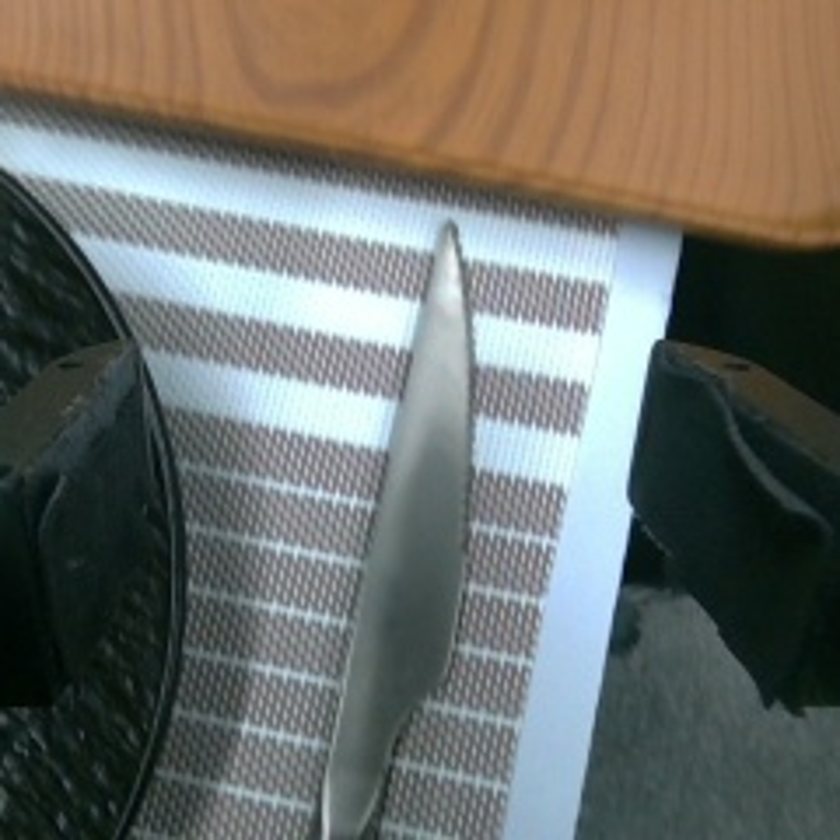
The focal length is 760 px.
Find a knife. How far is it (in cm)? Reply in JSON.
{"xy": [414, 551], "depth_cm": 16.4}
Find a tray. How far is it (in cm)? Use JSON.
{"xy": [733, 117], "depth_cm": 16.7}
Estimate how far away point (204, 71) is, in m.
0.171
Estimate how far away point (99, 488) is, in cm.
9.0
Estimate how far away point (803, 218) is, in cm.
16.3
